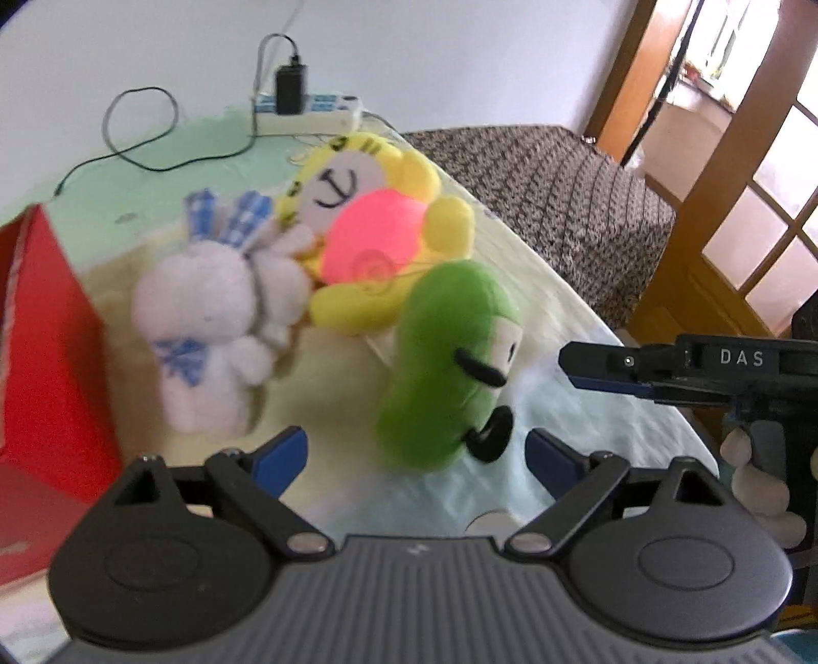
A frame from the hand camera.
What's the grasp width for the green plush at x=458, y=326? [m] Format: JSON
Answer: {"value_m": 0.059}
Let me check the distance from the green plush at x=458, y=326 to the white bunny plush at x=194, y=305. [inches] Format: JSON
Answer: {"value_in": 5.5}
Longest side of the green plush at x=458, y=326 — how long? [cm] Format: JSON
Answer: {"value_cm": 11.6}
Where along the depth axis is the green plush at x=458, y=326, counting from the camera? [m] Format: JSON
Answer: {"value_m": 0.186}
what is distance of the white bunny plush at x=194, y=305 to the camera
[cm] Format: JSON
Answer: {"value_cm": 17.4}
